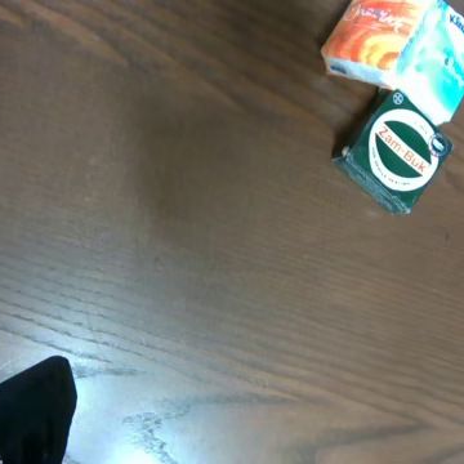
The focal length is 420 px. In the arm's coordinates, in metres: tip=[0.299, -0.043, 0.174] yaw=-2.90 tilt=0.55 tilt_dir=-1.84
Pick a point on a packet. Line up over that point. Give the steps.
Packet: at (395, 154)
Going straight down, the gripper lands at: (186, 289)
Gap right in the picture ≈ 0.135 m
Gap up in the picture ≈ 0.093 m
Picture right, in the arm's axes = (cos(yaw), sin(yaw)) = (cos(-2.90), sin(-2.90)) = (-0.971, -0.239)
Picture up, in the arm's axes = (-sin(yaw), cos(yaw)) = (0.239, -0.971)
Move = gap right · picture right + gap up · picture up = 0.135 · (-0.971, -0.239) + 0.093 · (0.239, -0.971) = (-0.109, -0.123) m
Goal = tip + move = (0.299, -0.043) + (-0.109, -0.123) = (0.190, -0.166) m
Length of the move = √((-0.109)² + (-0.123)²) = 0.164 m
Already lined up (within 0.02 m)? 0.164 ≥ 0.02, so no
